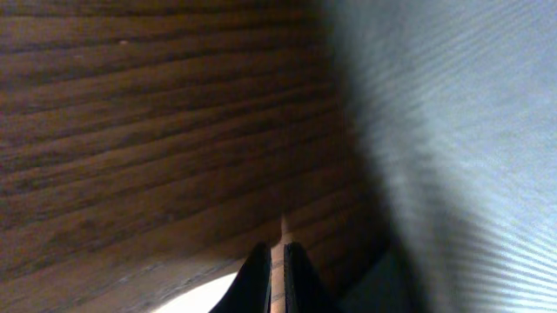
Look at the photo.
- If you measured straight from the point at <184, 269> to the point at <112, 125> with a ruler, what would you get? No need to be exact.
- approx. 0.05 metres
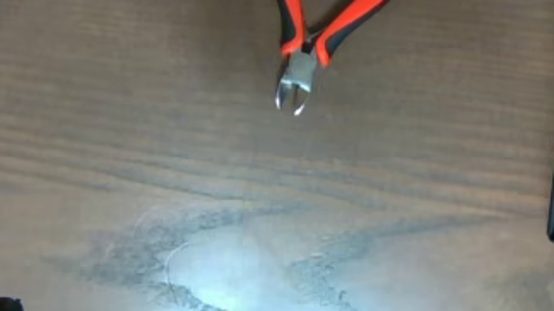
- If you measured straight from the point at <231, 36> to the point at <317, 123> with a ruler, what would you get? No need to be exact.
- approx. 0.06 metres
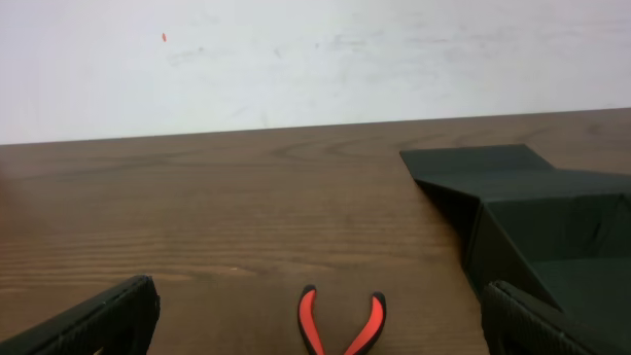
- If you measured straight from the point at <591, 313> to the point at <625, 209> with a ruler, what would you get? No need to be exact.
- approx. 0.10 metres
